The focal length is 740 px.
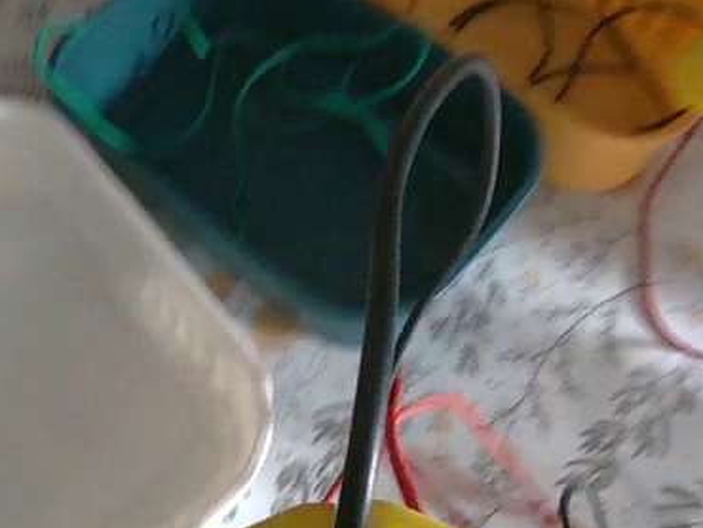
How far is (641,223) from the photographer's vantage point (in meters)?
0.426

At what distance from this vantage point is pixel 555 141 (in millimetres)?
391

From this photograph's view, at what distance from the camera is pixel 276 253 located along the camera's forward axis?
1.306 ft

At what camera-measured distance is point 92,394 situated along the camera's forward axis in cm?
35.7

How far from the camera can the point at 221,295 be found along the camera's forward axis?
390mm

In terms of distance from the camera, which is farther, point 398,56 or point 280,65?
point 280,65

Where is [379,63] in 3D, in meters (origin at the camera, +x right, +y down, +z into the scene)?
(0.015, -0.114, 0.424)

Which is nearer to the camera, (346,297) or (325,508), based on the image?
(325,508)

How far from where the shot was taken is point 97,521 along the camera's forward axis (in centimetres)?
32.8

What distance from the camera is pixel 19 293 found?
38.0cm

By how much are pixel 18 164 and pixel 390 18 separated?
0.704 feet

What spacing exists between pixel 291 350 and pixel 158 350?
67 millimetres

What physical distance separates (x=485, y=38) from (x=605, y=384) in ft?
0.779

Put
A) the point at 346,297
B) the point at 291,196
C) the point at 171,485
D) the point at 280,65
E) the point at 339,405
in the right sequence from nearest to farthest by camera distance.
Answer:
1. the point at 171,485
2. the point at 339,405
3. the point at 346,297
4. the point at 291,196
5. the point at 280,65

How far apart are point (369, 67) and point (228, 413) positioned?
0.213 m

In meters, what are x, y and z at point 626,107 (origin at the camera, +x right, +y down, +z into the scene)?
(0.170, -0.097, 0.464)

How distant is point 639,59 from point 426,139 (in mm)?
161

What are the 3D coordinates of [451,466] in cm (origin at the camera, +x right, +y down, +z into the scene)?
(4.7, 9.6, 35.3)

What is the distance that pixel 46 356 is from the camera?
0.365m

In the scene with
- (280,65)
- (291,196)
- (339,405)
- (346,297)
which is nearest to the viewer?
(339,405)

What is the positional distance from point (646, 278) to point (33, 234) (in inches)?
13.22

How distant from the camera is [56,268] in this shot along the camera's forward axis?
38.8 cm
